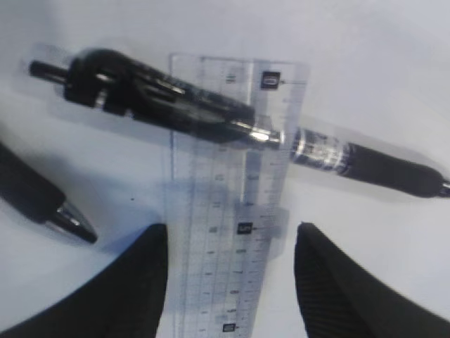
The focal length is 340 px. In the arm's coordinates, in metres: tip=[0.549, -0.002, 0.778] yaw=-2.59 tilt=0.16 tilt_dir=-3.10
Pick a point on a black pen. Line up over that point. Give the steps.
Black pen: pixel (176, 98)
Where the gripper would land: (231, 245)
Gap right in the picture ≈ -0.016 m
Gap up in the picture ≈ 0.054 m
Picture right, in the arm's axes = (cos(yaw), sin(yaw)) = (cos(-2.59), sin(-2.59)) = (-0.852, -0.524)
Picture up, in the arm's axes = (-sin(yaw), cos(yaw)) = (0.524, -0.852)
Move = gap right × picture right + gap up × picture up = -0.016 × (-0.852, -0.524) + 0.054 × (0.524, -0.852) = (0.042, -0.038) m
Target = tip + move = (0.549, -0.002) + (0.042, -0.038) = (0.591, -0.040) m
Distance to move = √(0.042² + (-0.038)²) = 0.057 m
Lined up before the move (within 0.02 m)? 0.057 ≥ 0.02, so no
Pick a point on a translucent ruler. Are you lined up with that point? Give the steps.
Translucent ruler: pixel (233, 211)
Where the gripper would land: (231, 245)
Gap right in the picture ≈ 0.001 m
Gap up in the picture ≈ 0.013 m
Picture right, in the arm's axes = (cos(yaw), sin(yaw)) = (cos(-2.59), sin(-2.59)) = (-0.852, -0.524)
Picture up, in the arm's axes = (-sin(yaw), cos(yaw)) = (0.524, -0.852)
Move = gap right × picture right + gap up × picture up = 0.001 × (-0.852, -0.524) + 0.013 × (0.524, -0.852) = (0.006, -0.012) m
Target = tip + move = (0.549, -0.002) + (0.006, -0.012) = (0.555, -0.014) m
Distance to move = √(0.006² + (-0.012)²) = 0.013 m
Lined up (within 0.02 m)? 0.013 < 0.02, so yes
